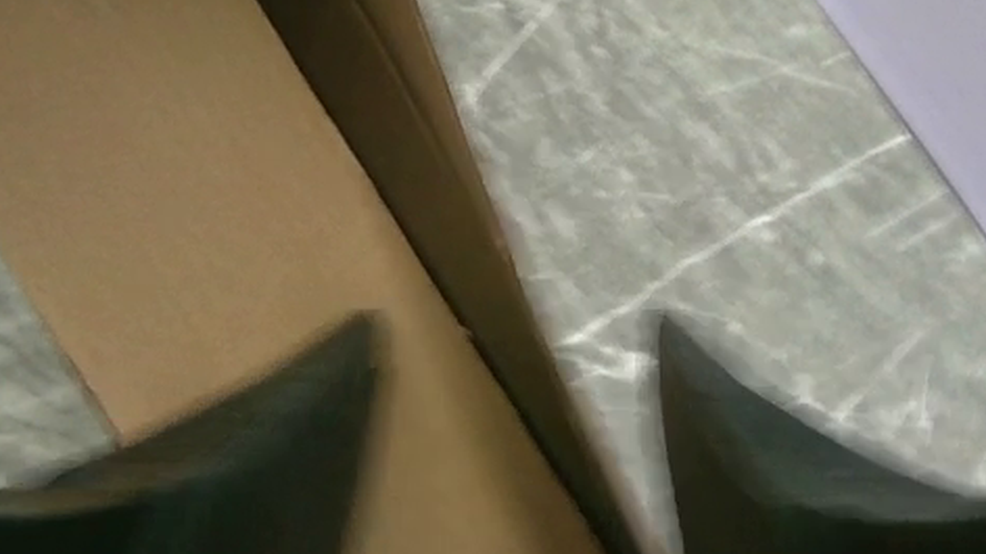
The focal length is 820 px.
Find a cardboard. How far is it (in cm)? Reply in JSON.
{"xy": [163, 182], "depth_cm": 13.9}
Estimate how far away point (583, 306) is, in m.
0.40
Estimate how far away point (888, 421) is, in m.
0.47
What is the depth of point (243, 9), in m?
0.15
